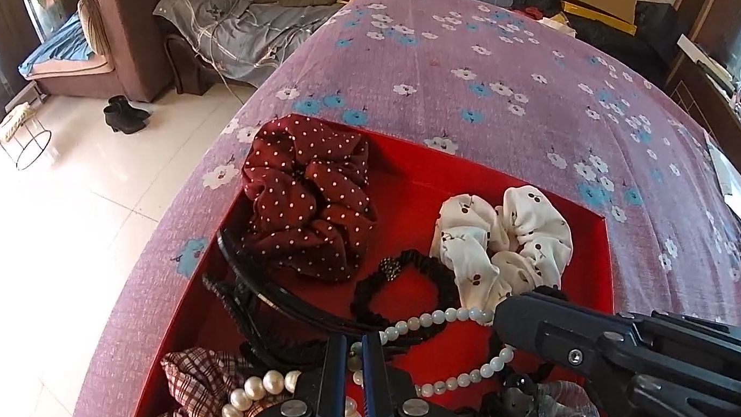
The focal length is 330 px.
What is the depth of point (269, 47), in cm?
103.6
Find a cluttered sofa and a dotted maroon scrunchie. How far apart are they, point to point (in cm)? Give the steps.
Cluttered sofa: at (124, 30), depth ≈ 94.9 cm
Dotted maroon scrunchie: at (308, 197), depth ≈ 16.9 cm
Difference in the image plane ≈ 140.0 cm
Depth difference = 94.9 − 16.9 = 78.0 cm
Total distance = √(difference in the image plane² + depth difference²) = √(140.0² + 78.0²) = 160.3 cm
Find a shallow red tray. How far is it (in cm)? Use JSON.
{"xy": [598, 273], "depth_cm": 18.2}
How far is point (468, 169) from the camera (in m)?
0.201
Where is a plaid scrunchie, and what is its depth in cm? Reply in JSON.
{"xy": [195, 375], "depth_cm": 13.0}
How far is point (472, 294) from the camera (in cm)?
16.7
